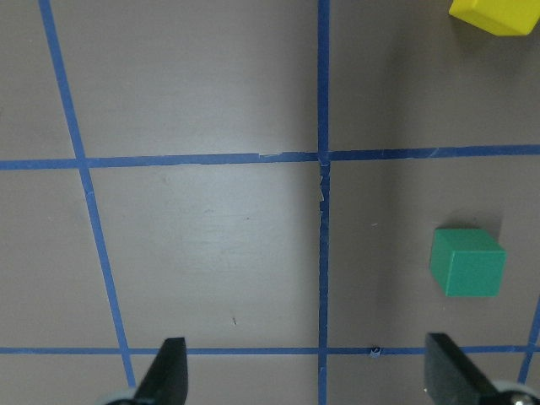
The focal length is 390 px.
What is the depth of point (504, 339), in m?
0.450
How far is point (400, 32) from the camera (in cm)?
33.5
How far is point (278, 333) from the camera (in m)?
0.460
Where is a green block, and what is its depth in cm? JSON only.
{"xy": [467, 257], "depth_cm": 35.7}
